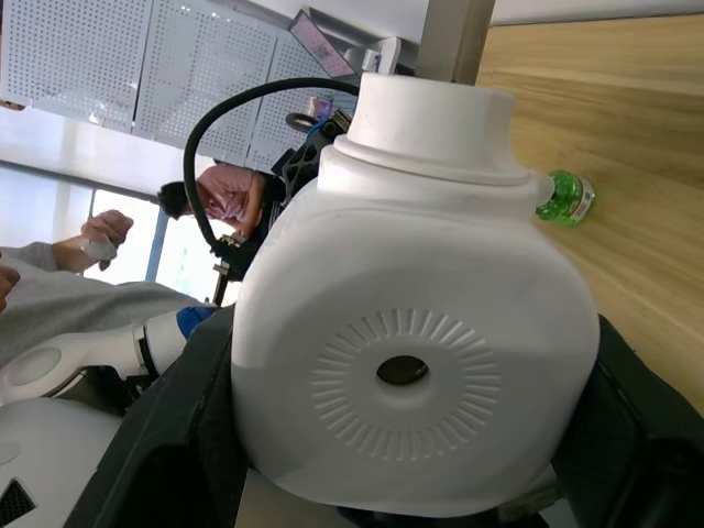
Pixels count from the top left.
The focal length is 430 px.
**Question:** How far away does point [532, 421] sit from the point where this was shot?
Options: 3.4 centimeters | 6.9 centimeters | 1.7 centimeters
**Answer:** 6.9 centimeters

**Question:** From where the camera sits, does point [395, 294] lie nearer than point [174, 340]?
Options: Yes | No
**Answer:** Yes

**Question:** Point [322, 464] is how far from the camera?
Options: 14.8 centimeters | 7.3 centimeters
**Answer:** 7.3 centimeters

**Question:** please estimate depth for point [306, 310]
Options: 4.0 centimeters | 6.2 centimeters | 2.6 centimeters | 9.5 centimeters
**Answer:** 6.2 centimeters

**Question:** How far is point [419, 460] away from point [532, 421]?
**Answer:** 2.0 centimeters.

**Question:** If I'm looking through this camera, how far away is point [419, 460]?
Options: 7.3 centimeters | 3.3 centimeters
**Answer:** 7.3 centimeters

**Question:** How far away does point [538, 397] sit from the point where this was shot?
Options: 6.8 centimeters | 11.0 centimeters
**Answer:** 6.8 centimeters

